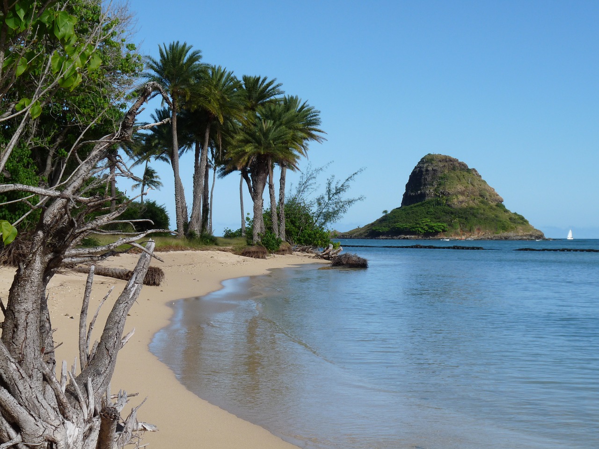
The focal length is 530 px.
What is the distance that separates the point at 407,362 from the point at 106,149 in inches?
268

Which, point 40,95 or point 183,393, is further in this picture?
point 183,393

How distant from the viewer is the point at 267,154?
38312 millimetres

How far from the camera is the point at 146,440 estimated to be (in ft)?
14.5

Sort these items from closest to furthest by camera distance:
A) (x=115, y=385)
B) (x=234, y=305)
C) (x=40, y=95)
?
(x=40, y=95), (x=115, y=385), (x=234, y=305)

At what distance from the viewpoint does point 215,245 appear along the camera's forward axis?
34406 millimetres

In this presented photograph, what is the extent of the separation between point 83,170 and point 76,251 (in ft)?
1.56

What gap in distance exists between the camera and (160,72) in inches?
1284

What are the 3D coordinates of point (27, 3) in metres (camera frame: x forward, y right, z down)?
(2.70, -1.39, -1.13)

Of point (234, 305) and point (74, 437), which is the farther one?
point (234, 305)

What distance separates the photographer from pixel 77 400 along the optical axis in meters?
3.17

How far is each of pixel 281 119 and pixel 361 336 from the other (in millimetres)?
31397

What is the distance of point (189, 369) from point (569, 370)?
613cm

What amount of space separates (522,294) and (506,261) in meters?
37.0

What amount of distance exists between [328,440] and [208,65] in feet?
105

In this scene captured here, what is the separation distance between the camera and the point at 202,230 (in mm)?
39594

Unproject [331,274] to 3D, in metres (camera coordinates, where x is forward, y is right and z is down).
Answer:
(27.52, 1.64, 2.62)

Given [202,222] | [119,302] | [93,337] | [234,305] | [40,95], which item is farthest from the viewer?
[202,222]

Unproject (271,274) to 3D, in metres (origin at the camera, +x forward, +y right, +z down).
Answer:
(25.72, -1.38, 2.42)

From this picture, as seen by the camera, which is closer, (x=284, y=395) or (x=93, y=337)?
(x=284, y=395)

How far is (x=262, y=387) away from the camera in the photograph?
6621mm

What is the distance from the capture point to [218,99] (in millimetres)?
34000

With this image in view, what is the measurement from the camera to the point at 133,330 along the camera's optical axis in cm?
382
